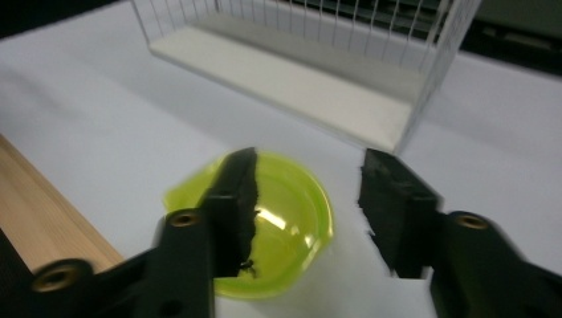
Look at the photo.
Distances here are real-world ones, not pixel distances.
Pixel <23, 164> from pixel <537, 235>, distance? Use a full sentence.

The vector from pixel <23, 164> to pixel <537, 235> has a length of 505 mm.

Work out how far pixel <23, 164> is from the camera's viewpoint. Use a full sentence.

Relative to the camera, pixel <23, 164> sits at a depth of 319 mm.

How far would I have to move to get from pixel <76, 237> to pixel <416, 150> in a straight line? Use a full sentence.

The 3D distance between pixel <76, 237> and pixel <416, 150> comes to 340 mm.

please estimate depth for pixel <96, 114>
Use a full sentence.

The distance between the lens and pixel <96, 114> is 351 mm.

